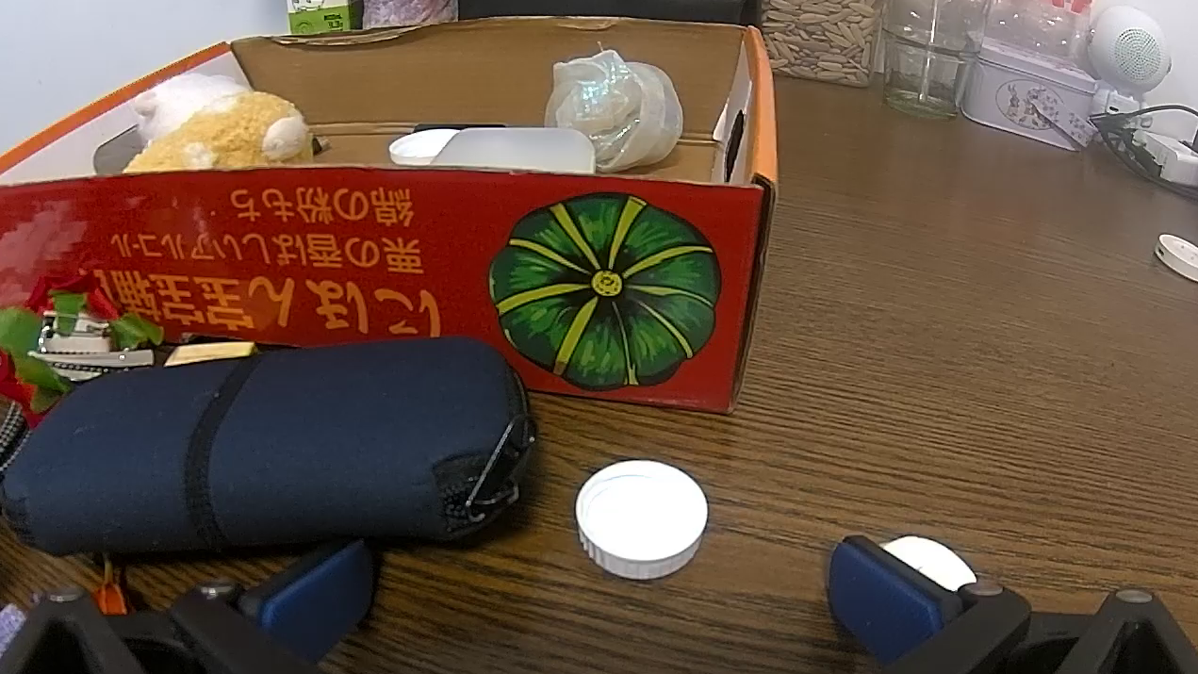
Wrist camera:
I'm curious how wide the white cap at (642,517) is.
Somewhere near 0.030 metres.
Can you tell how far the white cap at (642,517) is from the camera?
About 0.160 metres.
